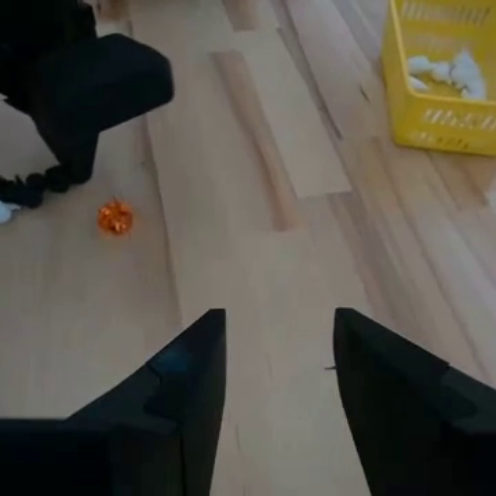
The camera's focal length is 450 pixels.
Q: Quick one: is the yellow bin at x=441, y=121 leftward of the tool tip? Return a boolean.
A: false
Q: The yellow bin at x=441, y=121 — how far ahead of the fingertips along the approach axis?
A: approximately 23.5 cm
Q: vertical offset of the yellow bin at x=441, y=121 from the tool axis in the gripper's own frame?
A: 2.9 cm up
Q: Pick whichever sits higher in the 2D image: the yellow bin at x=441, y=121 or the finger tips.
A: the yellow bin at x=441, y=121
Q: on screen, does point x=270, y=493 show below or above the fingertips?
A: below
